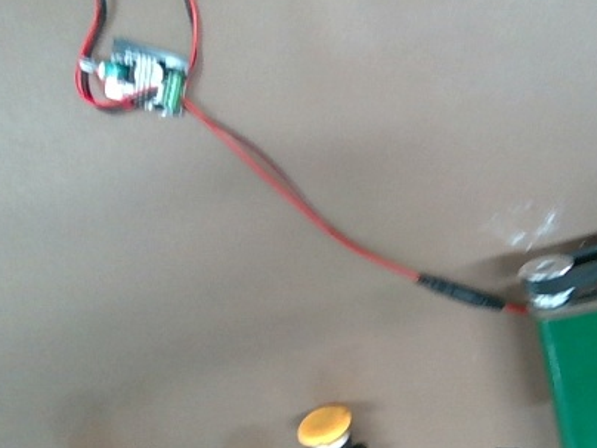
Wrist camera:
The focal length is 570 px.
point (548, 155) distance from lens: 34.2 cm
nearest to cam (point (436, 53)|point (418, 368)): point (436, 53)
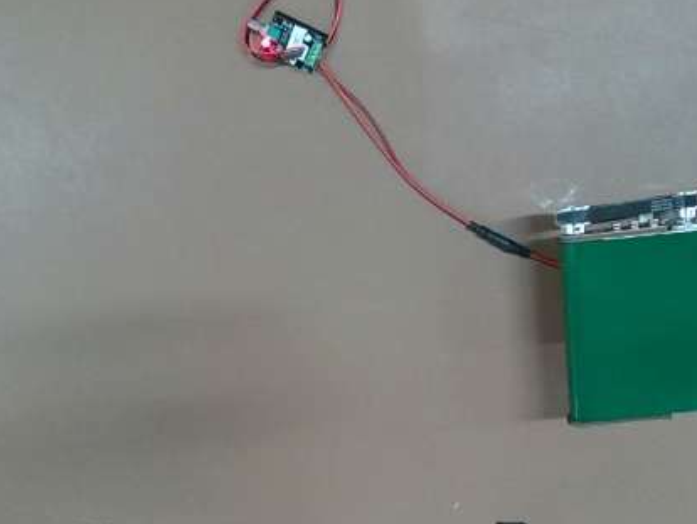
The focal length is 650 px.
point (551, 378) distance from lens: 59.3 cm
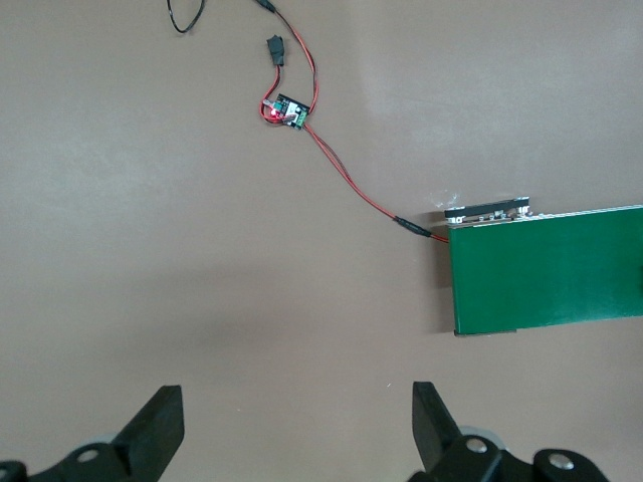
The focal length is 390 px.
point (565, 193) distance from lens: 56.5 cm
